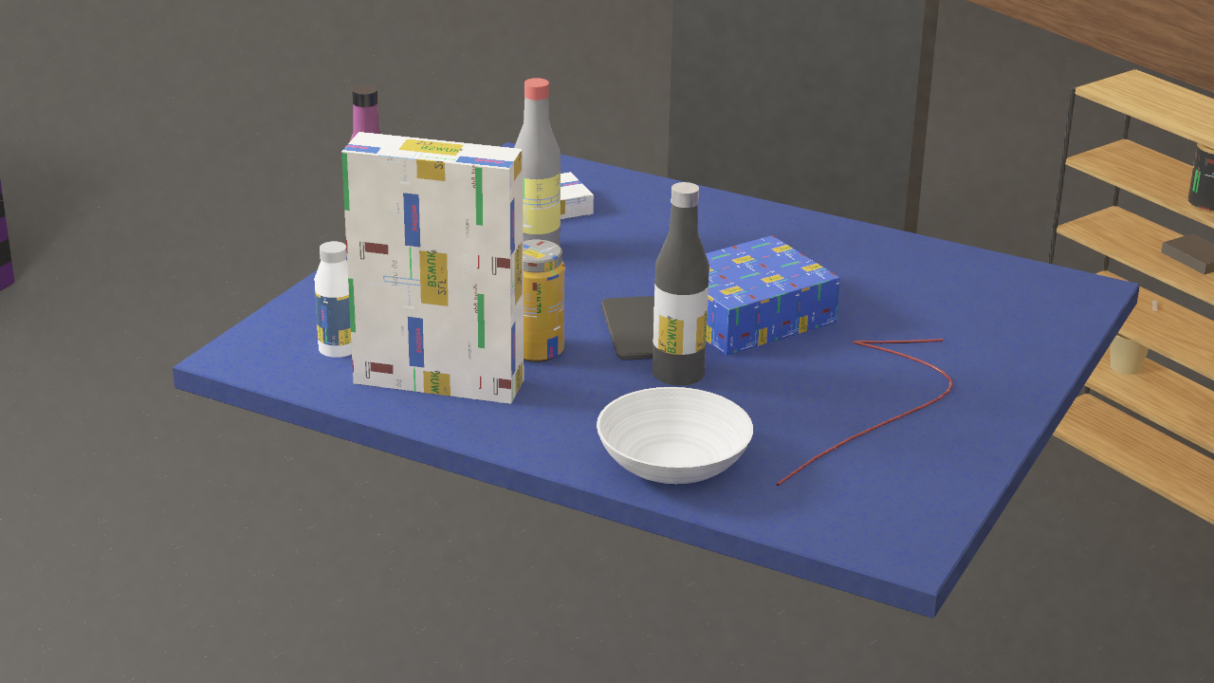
(1) What is the Euclidean distance between the spot at pixel [685, 313] and the bottle at [681, 295]?
Solution: Straight line: 0.02 m.
(2) Let me know the depth of the spot at pixel [685, 313].
Solution: Looks like 2.24 m.
(3) How far into the scene is the spot at pixel [704, 352], counting from the camera?
Solution: About 2.28 m from the camera.
(4) Compute the depth of the bottle at [681, 295] in camera coordinates.
Solution: Roughly 2.23 m.
(5) Which one is closer to the lens, the spot at pixel [267, 230] or the spot at pixel [502, 401], in this image?
Solution: the spot at pixel [502, 401]
(6) Let me check the distance from the spot at pixel [502, 401] to the box at [435, 266].
Solution: About 0.17 m.
